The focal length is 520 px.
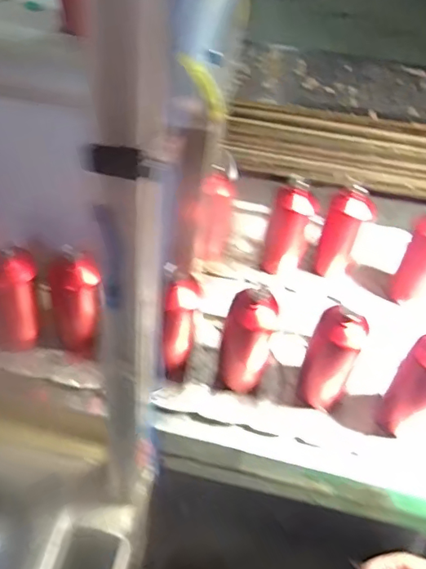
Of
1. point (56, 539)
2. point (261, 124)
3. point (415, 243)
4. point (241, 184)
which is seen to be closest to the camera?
point (56, 539)

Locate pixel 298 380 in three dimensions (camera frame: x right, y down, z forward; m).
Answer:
(0.132, 0.143, 0.862)

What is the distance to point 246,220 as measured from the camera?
1064 mm

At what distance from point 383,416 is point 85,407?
46.9 centimetres

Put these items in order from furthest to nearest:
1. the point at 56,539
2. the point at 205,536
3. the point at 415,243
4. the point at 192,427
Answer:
the point at 205,536 > the point at 415,243 > the point at 192,427 > the point at 56,539

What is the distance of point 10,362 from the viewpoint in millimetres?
825

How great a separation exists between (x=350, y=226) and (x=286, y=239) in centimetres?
11.6

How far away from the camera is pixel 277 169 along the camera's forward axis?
2.204 m

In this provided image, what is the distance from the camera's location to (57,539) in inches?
27.80

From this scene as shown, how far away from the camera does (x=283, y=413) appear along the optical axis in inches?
33.57

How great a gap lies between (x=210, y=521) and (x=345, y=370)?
66.9cm

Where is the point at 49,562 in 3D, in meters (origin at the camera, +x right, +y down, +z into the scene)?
(-0.202, 0.333, 0.690)

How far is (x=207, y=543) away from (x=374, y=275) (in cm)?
73.0

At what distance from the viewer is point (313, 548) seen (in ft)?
4.215

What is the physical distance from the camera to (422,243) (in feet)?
3.081

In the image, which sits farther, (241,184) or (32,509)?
(241,184)

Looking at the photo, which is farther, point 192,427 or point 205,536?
point 205,536

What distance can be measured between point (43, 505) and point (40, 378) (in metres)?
0.177

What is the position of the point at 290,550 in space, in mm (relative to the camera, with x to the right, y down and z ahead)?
(169, 581, 1294)

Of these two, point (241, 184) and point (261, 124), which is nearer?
point (261, 124)

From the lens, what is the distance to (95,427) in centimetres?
82.6

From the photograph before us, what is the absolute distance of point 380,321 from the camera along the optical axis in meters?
1.008

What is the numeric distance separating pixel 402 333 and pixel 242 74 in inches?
53.87
